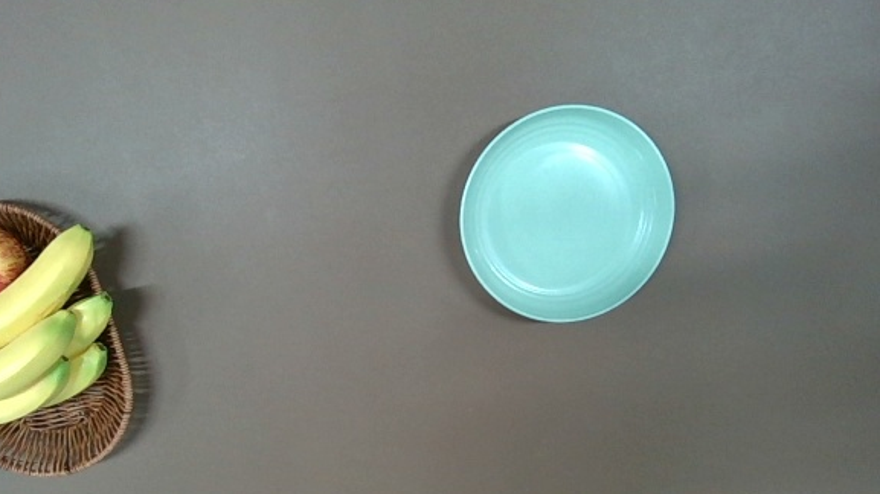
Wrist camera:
Grasp planning: width of the pale mint-green plate, in mm? Just the number.
198
For this image, determine the depth of the brown wicker basket. In mm, please. Just the number.
612
